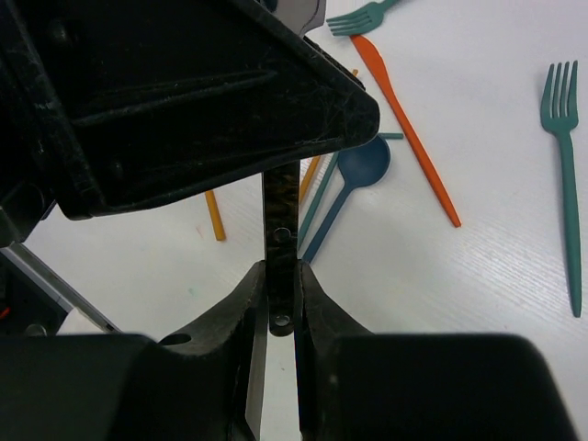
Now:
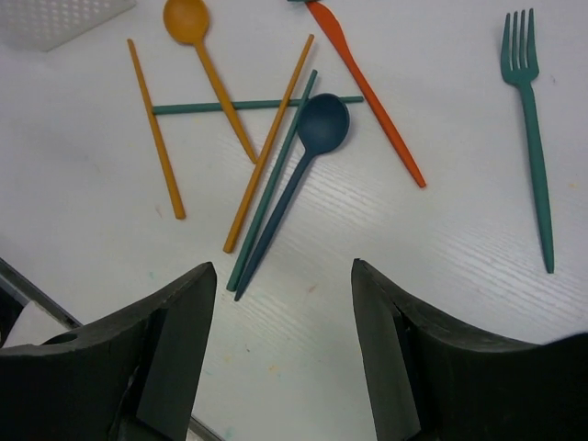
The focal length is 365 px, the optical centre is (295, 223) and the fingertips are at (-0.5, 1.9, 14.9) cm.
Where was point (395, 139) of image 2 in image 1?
[434, 178]
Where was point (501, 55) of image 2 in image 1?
[541, 103]
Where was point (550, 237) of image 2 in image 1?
[579, 284]
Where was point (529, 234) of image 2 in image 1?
[559, 279]
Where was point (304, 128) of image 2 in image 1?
[345, 162]
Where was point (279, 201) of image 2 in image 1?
[321, 227]
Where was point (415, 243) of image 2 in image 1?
[447, 279]
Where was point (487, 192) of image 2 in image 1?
[520, 235]
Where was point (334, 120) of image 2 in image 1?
[375, 157]
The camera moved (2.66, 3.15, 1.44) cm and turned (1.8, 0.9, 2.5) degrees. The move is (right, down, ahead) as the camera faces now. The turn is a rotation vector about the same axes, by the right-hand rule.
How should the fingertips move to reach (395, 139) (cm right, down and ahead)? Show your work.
In image 1: (434, 178)
Lens distortion: small
Without the rotation = (434, 178) rotated by (-1.8, -0.9, -2.5) degrees = (425, 184)
Parallax in y = 184 - 139 = 45 px
Pixels from centre = 184 - 223 = -39 px
Depth = (focal length * move down - pixels from centre * move ahead) / parallax = (365 * 3.15 - (-39) * 1.44) / 45 = (1149.75 - (-56.16)) / 45 = 1205.91 / 45 = 26.8 cm
Right of the camera = (x - centre x) * depth / focal length = (395 - 295) * 26.8 / 365 = 7.3 cm
Down from the camera = (y - centre y) * depth / focal length = (139 - 223) * 26.8 / 365 = -6.2 cm
Offset = (right, down, depth) - fingertips = (7.3, -6.2, 26.8) - (-0.5, 1.9, 14.9) = (7.8, -8.1, 11.9) cm
Between the fingers? no
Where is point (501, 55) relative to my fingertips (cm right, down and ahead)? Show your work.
In image 1: (541, 103)
Lens distortion: small
Without the rotation = (541, 103) rotated by (-1.8, -0.9, -2.5) degrees = (525, 106)
Parallax in y = 106 - 55 = 51 px
Pixels from centre = 106 - 223 = -117 px
Depth = (focal length * move down - pixels from centre * move ahead) / parallax = (365 * 3.15 - (-117) * 1.44) / 51 = (1149.75 - (-168.48)) / 51 = 1318.23 / 51 = 25.8 cm
Right of the camera ~ 14.7 cm
Down from the camera ~ -12.1 cm
Offset = (right, down, depth) - fingertips = (14.7, -12.1, 25.8) - (-0.5, 1.9, 14.9) = (15.2, -14.0, 10.9) cm
Between the fingers? no
